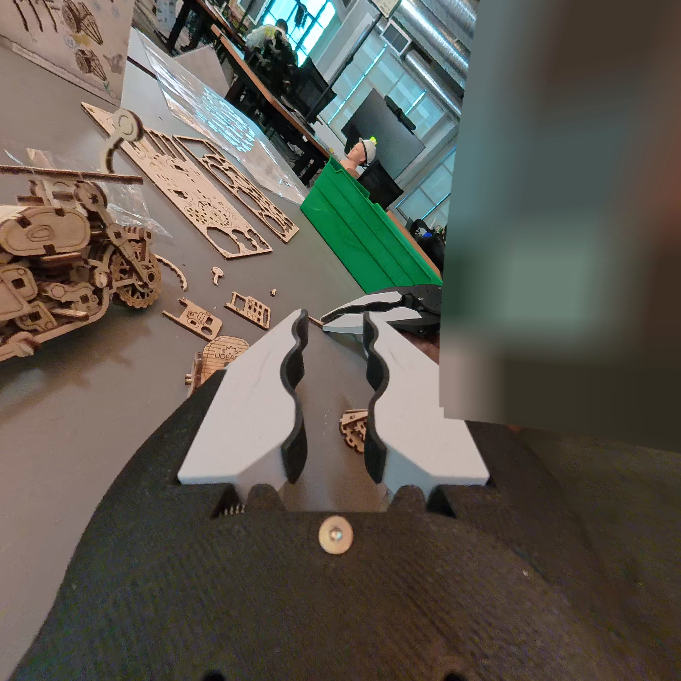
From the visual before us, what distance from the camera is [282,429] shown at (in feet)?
0.241

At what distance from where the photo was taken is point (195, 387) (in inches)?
5.19

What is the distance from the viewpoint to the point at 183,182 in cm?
27.5

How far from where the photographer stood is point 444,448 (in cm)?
7.0

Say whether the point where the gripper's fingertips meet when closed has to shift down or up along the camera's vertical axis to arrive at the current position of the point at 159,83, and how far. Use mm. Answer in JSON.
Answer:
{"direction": "up", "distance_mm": 343}

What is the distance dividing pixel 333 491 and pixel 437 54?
21.441 ft

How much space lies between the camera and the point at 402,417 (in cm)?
7.8

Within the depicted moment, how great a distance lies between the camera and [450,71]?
4.581 m

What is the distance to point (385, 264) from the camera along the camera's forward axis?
1.582 ft

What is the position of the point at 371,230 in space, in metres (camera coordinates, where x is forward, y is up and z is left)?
(0.481, 0.185, -0.053)

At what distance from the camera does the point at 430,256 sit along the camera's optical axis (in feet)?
5.414

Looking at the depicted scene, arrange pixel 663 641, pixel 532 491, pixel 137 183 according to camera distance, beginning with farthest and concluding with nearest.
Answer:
1. pixel 663 641
2. pixel 137 183
3. pixel 532 491

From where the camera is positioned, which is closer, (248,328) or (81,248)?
(81,248)

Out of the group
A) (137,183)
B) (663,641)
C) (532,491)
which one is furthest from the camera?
(663,641)

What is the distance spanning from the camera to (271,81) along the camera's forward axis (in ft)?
6.607

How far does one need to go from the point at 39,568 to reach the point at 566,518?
138 millimetres

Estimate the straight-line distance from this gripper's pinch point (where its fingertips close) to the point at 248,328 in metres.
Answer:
0.095

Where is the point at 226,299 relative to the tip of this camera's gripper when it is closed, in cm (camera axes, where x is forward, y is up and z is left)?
(6.6, 1.7, 8.7)

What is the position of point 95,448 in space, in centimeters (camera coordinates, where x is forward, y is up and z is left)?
(10.9, -4.1, 9.3)

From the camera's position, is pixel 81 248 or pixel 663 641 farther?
pixel 663 641

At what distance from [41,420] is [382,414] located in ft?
0.398

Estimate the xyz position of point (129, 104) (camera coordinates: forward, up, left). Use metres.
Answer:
(0.297, 0.246, 0.220)

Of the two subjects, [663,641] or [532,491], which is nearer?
[532,491]

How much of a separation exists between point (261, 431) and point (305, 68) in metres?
3.467

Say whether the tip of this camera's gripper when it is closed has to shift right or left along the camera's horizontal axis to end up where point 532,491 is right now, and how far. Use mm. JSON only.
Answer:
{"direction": "right", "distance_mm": 41}

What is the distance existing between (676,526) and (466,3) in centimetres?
552.0

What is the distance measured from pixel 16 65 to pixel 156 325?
235 mm
